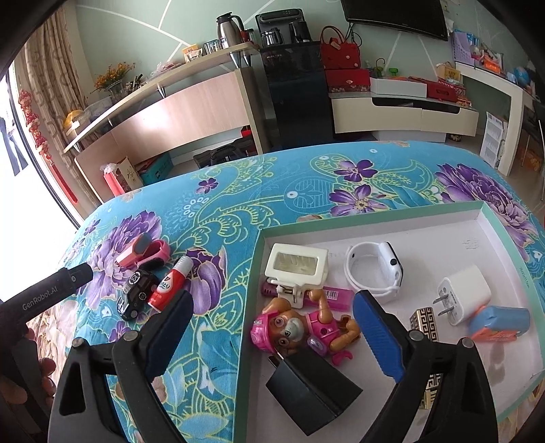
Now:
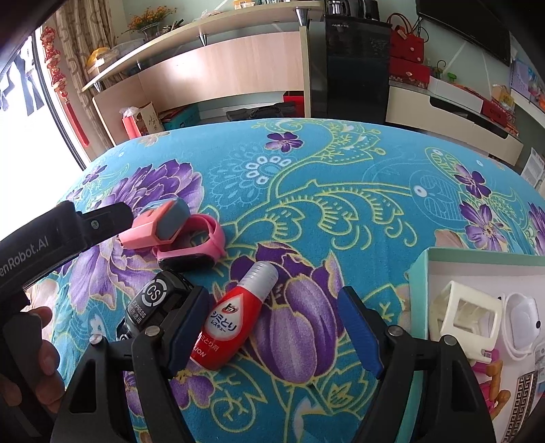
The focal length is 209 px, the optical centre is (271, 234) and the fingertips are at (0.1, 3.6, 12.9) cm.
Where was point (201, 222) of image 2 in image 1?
[158, 243]
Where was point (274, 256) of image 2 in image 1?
[194, 254]
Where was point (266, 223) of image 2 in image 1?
[191, 238]
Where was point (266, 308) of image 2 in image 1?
[188, 280]
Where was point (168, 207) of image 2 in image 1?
[139, 237]
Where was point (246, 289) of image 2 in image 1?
[175, 269]
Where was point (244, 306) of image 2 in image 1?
[173, 276]
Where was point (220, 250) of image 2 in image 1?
[166, 255]
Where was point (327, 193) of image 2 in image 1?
[225, 214]
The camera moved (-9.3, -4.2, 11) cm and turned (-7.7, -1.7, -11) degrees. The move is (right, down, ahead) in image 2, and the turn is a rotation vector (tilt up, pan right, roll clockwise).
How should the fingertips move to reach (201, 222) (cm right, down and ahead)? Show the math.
In image 1: (158, 243)
Lens distortion: too large to triangulate
Estimated depth: about 15.8 cm
Right of the camera: about -5.5 cm
Down from the camera: about -0.9 cm
From the fingertips = (right, down, depth) - fingertips = (-5.5, -0.9, 15.8) - (0.1, 3.6, 12.9) = (-5.6, -4.5, 2.9) cm
Would the fingertips close on that exact spot? no
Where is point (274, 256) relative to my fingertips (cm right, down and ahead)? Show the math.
In image 1: (194, 254)
Lens distortion: too large to triangulate
Estimated depth: about 14.6 cm
Right of the camera = (x - centre x) * depth / focal length = (274 - 271) * 14.6 / 209 = 0.2 cm
Down from the camera = (y - centre y) * depth / focal length = (256 - 234) * 14.6 / 209 = 1.5 cm
From the fingertips = (right, down, depth) - fingertips = (0.2, 1.5, 14.6) - (0.1, 3.6, 12.9) = (0.1, -2.1, 1.7) cm
Would the fingertips close on that exact spot? no
